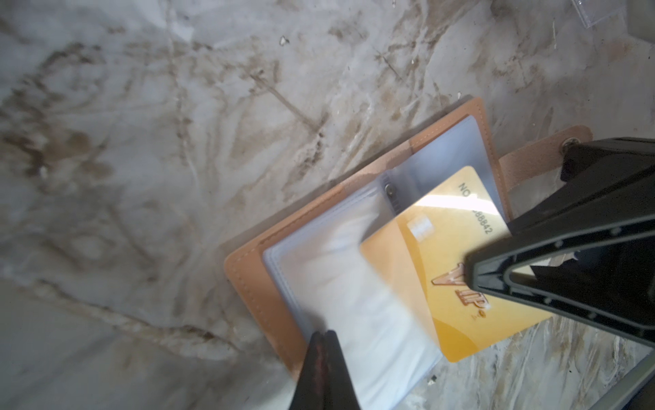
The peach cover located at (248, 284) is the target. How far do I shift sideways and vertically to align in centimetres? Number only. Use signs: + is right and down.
(-3.0, -2.4)
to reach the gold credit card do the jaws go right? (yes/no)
Yes.
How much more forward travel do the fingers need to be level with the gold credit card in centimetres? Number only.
2.3
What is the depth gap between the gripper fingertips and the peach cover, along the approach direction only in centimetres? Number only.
0.7
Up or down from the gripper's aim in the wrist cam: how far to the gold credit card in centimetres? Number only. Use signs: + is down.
-2.8
